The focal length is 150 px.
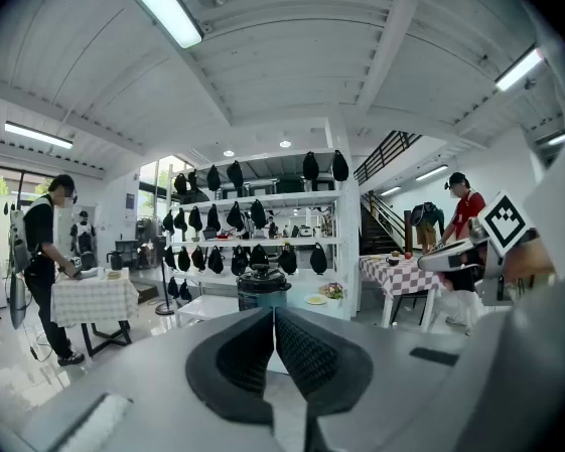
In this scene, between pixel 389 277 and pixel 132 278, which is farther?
pixel 132 278

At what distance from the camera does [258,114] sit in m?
1.958

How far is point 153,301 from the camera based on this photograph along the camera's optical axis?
6.264 ft

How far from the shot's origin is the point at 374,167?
17.311ft

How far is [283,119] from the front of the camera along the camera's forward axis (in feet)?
6.318

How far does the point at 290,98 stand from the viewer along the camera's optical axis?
177.9cm

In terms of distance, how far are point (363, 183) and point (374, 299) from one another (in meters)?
5.542

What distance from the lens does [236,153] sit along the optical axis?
172.22 inches

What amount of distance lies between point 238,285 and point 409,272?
4.493 ft

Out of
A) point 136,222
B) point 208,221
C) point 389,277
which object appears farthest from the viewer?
point 136,222

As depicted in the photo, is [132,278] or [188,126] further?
[132,278]

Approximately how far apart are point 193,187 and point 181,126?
147.1 cm

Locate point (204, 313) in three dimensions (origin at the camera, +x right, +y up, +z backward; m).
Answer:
(-0.892, -1.024, -1.478)

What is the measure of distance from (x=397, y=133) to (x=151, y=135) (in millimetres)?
6036

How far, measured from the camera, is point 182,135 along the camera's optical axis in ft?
6.903

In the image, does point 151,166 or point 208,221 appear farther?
point 151,166

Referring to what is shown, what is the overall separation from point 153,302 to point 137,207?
322.3cm

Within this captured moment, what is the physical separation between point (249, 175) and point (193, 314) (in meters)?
1.863

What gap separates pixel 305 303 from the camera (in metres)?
0.869

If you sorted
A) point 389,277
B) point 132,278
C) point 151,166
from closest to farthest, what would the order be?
point 389,277
point 132,278
point 151,166

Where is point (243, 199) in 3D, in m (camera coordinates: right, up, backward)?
(-0.376, 0.255, -1.422)

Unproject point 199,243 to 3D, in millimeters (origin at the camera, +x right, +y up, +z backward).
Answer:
(-869, -178, -1461)

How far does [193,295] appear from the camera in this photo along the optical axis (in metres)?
2.039
